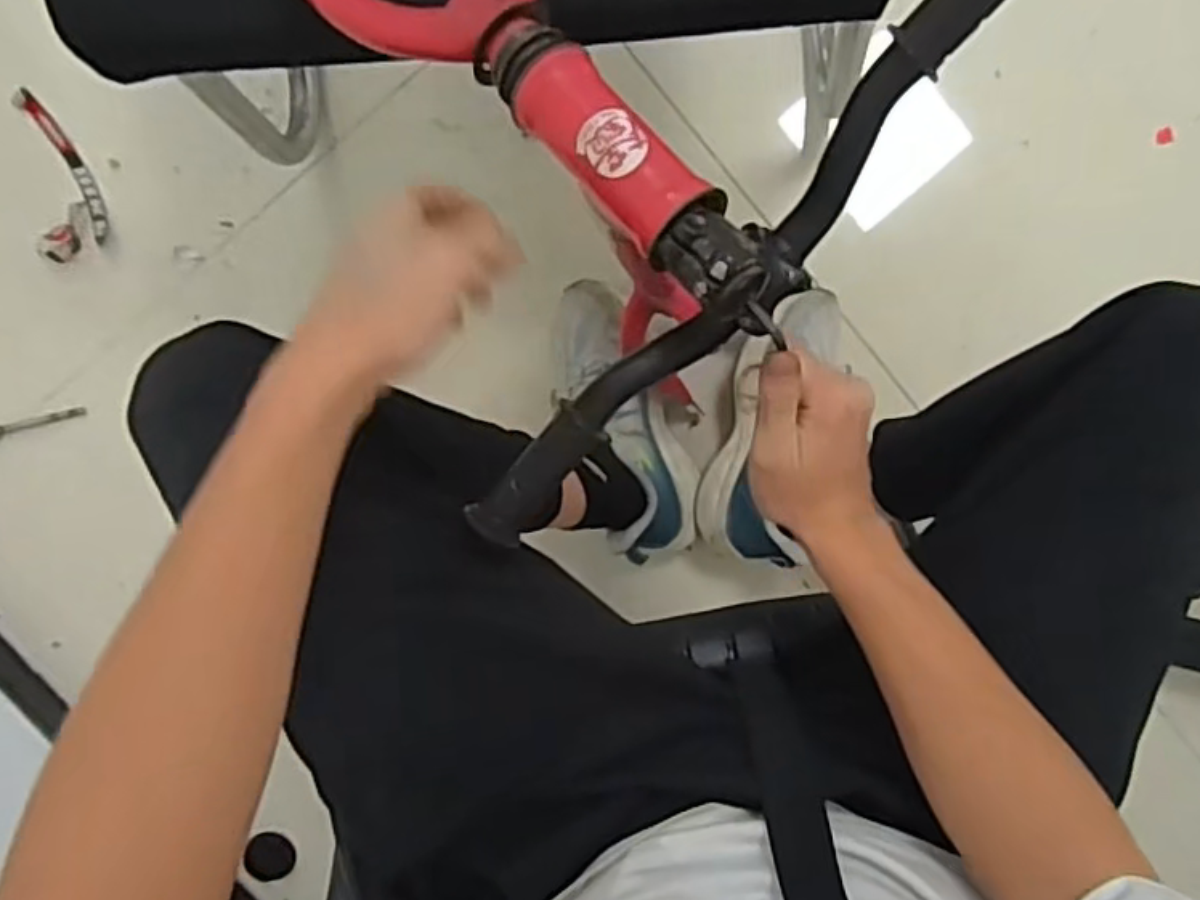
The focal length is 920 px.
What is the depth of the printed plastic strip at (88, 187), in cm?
93.7
